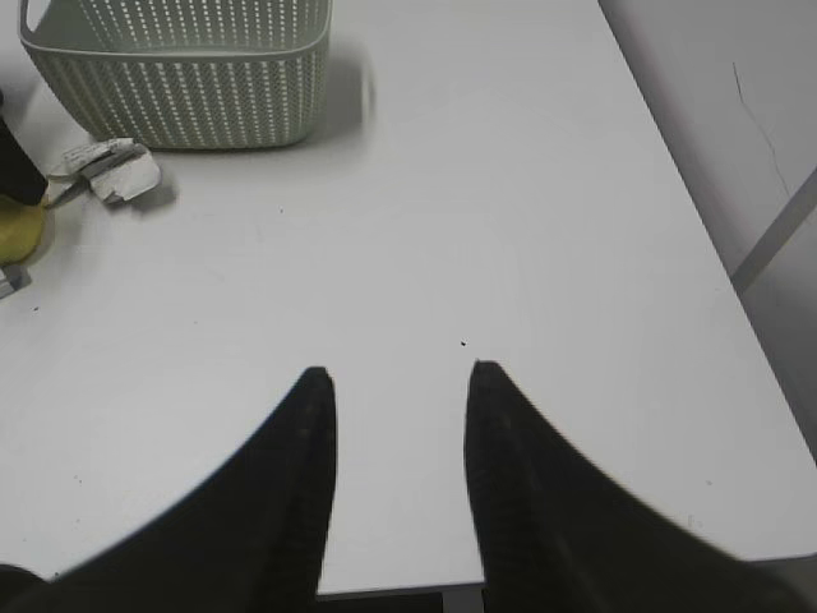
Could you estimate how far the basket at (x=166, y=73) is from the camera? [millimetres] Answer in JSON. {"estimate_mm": 415}
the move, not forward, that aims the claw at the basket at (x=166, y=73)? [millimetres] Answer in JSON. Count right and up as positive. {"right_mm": -150, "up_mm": 27}
